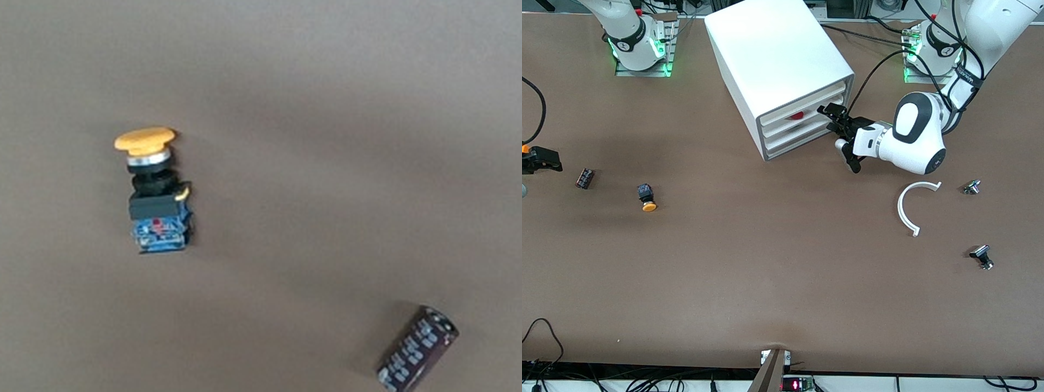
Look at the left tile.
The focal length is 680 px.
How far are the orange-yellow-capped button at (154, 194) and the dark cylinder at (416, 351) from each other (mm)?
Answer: 210 millimetres.
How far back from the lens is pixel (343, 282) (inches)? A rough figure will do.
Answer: 19 inches.
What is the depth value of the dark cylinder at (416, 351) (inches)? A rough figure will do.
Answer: 18 inches.
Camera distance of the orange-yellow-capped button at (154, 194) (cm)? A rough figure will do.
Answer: 45 centimetres.
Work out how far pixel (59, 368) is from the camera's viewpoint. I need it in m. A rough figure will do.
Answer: 0.53 metres.
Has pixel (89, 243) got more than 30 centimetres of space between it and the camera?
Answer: Yes.
